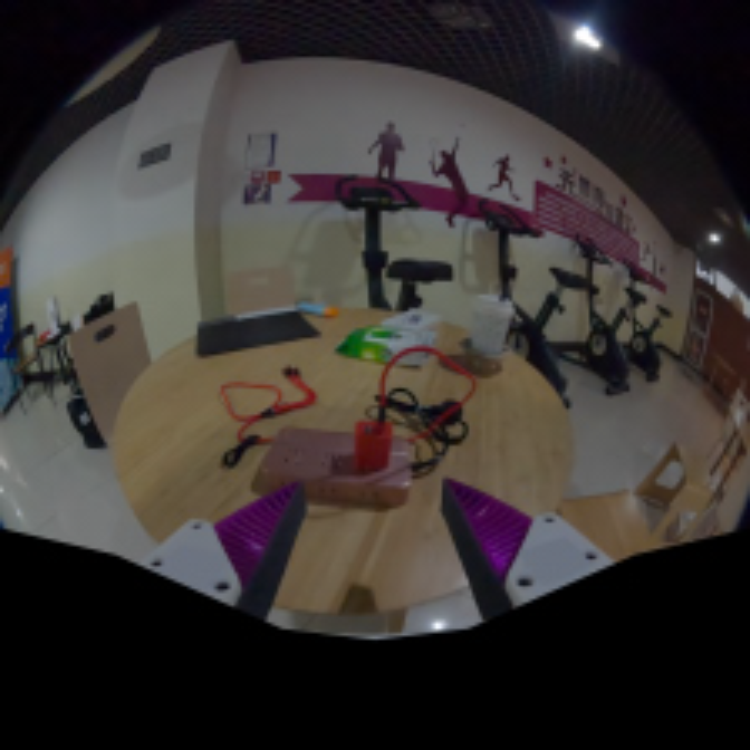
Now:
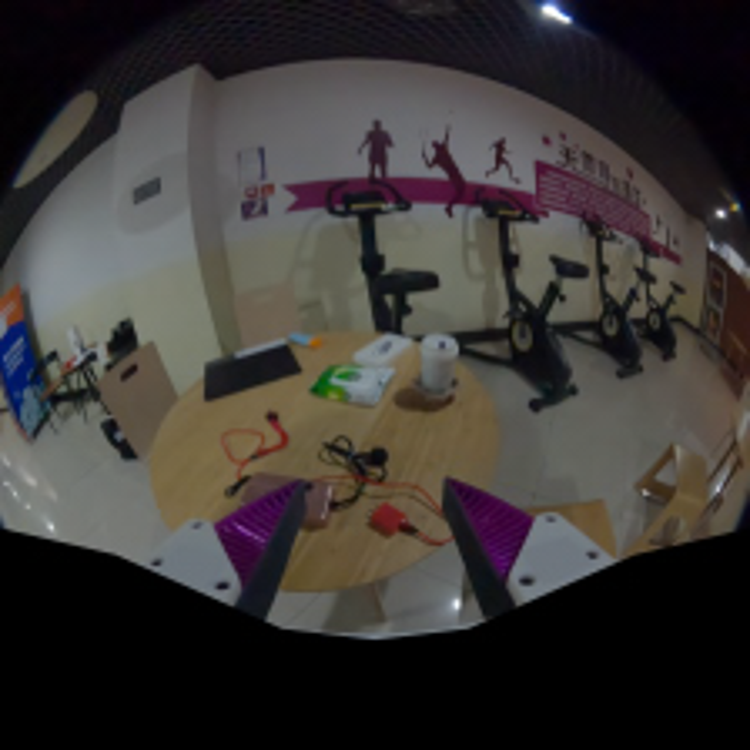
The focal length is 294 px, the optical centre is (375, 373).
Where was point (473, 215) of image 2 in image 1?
[473, 228]
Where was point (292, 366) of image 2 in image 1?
[308, 330]
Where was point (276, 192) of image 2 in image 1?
[281, 180]
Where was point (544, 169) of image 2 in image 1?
[543, 189]
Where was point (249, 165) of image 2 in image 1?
[259, 150]
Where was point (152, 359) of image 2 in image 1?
[132, 322]
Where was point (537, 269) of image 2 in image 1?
[530, 287]
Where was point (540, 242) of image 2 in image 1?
[533, 262]
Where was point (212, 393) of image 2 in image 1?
[207, 350]
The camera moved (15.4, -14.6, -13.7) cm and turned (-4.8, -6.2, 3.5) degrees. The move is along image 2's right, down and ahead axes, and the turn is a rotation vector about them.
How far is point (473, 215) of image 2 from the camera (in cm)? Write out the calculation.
Same point in image 1: (473, 228)
Lens distortion: too large to triangulate
Depth by eye ≈ 210.1 cm
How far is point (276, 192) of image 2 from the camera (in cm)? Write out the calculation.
Same point in image 1: (281, 180)
Lens distortion: too large to triangulate
Depth by eye ≈ 175.1 cm
